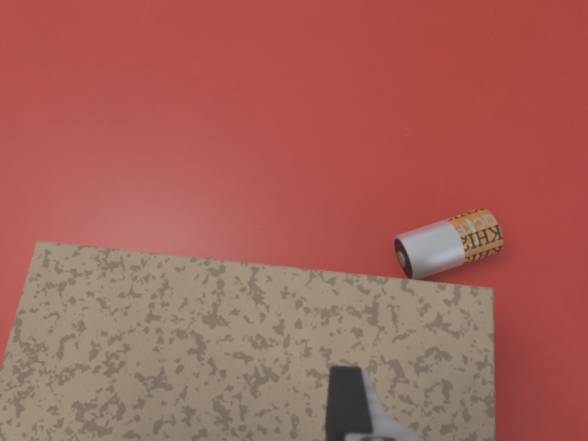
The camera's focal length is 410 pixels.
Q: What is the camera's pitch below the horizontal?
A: 74°.
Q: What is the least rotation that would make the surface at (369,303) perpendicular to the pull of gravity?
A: 0°.
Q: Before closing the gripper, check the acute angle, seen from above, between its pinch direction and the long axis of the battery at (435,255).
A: 19°.
